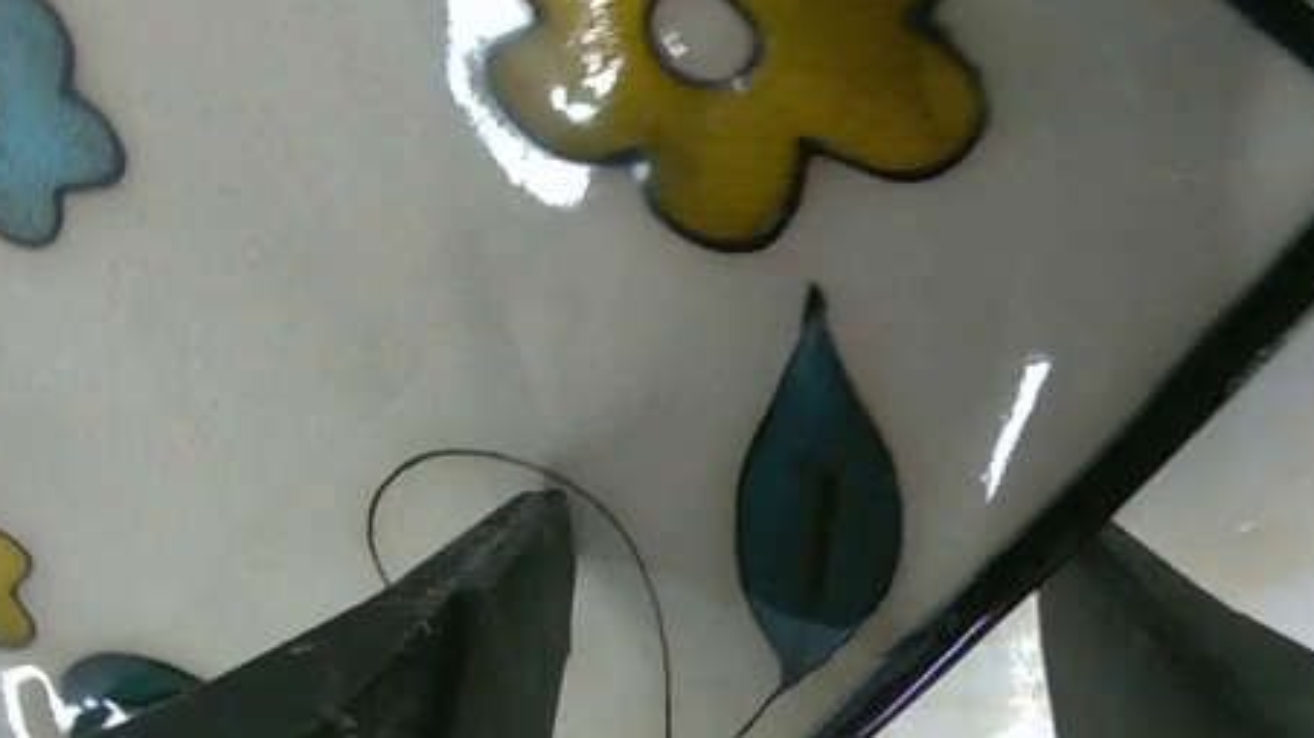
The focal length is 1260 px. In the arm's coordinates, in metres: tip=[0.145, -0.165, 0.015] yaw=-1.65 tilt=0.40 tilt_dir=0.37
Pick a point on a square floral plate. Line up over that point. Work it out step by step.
Square floral plate: pixel (309, 106)
Where the gripper would land: (796, 532)
Gap right in the image ≈ -0.050 m
Gap up in the image ≈ 0.050 m
Image right, in the arm's axes = (cos(yaw), sin(yaw)) = (cos(-1.65), sin(-1.65)) = (-0.079, -0.997)
Image up, in the arm's axes = (-sin(yaw), cos(yaw)) = (0.997, -0.079)
Move = gap right * image right + gap up * image up = -0.050 * (-0.079, -0.997) + 0.050 * (0.997, -0.079) = (0.054, 0.046) m
Target = tip + move = (0.145, -0.165) + (0.054, 0.046) = (0.199, -0.119) m
Distance to move = sqrt(0.054^2 + 0.046^2) = 0.071 m
Lined up to begin with (within 0.02 m)? 0.071 >= 0.02, so no
